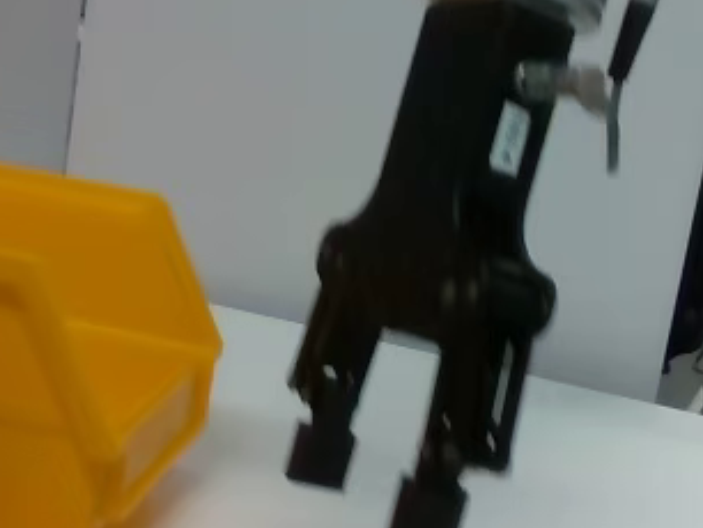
Is the distance from the camera to the point at (522, 308) greater than the distance to the point at (198, 173)? Yes or no? Answer: no
Given the point at (598, 418) and the point at (155, 306), return the one farther from the camera. Answer: point at (598, 418)
Measured from the camera, is the point at (214, 519) farther than the point at (667, 166)? Yes or no? Answer: no
How much is the distance from the point at (214, 519) to the point at (522, 308)? (in centimeters) Leave out the unit. Answer: 20.6
